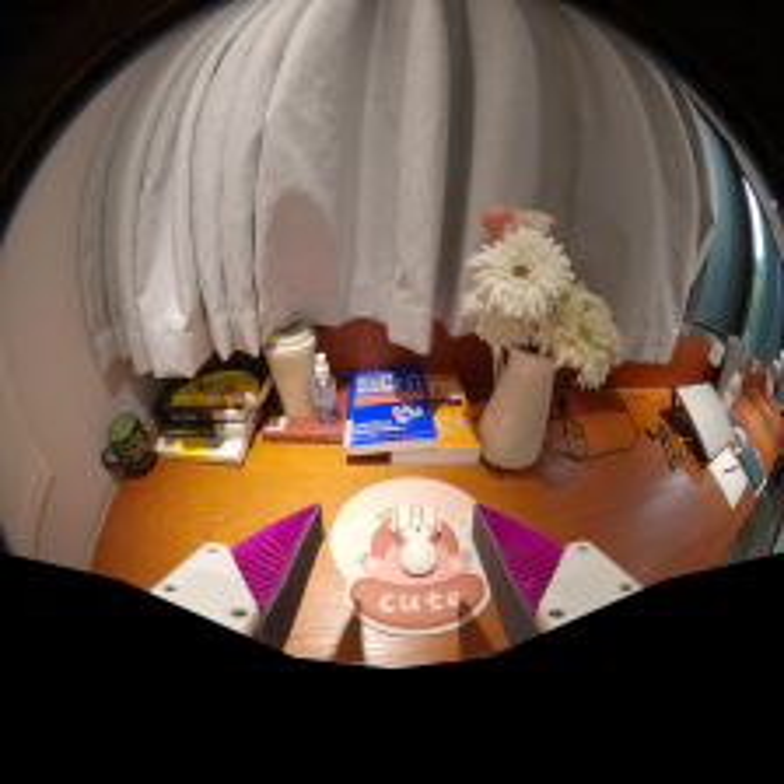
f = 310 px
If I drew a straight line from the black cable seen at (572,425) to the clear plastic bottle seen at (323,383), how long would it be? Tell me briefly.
It's about 0.509 m.

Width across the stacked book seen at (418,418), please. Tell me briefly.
Somewhere near 0.218 m.

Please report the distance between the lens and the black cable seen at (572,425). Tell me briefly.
It's roughly 0.572 m from the lens.

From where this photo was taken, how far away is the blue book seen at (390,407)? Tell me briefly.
It's 0.531 m away.

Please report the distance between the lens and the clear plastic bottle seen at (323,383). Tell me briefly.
About 0.485 m.

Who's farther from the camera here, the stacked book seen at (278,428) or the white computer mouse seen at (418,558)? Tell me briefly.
The stacked book is the farther one.

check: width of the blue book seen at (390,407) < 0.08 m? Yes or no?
No

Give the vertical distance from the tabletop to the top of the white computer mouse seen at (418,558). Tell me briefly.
Its top is 0.039 m up.

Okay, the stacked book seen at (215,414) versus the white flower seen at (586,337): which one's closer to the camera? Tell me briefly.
That's the white flower.

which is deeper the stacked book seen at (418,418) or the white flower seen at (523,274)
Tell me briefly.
That's the stacked book.

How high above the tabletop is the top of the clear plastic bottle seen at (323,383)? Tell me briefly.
It reaches 0.155 m.

